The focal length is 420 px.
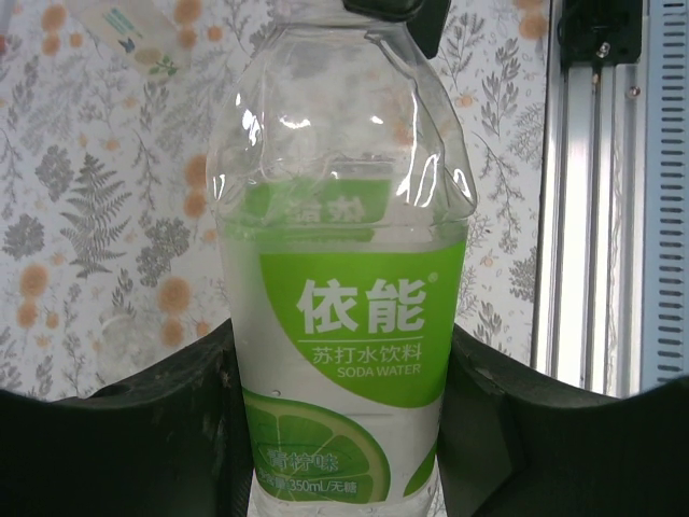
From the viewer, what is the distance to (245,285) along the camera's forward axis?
88mm

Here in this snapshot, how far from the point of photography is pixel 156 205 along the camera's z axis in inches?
19.53

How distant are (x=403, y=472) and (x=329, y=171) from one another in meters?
0.077

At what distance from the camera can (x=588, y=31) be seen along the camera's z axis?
0.416 metres

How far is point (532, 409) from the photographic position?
2.50 inches

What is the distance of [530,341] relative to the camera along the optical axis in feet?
1.302

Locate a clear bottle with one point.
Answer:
[345,303]

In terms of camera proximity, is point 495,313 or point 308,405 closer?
point 308,405

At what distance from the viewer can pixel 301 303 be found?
85mm

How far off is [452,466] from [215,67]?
0.525 metres

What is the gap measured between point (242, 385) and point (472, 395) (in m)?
0.053

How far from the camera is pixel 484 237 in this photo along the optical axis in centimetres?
41.8

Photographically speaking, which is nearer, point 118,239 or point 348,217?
point 348,217

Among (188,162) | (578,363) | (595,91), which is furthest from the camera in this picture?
(188,162)

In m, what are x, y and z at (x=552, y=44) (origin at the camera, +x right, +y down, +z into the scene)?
(0.220, -0.222, 0.432)

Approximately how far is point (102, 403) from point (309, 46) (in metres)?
0.075

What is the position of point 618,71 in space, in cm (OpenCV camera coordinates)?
(27.6, -18.6, 41.4)

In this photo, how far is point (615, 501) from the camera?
0.047 metres
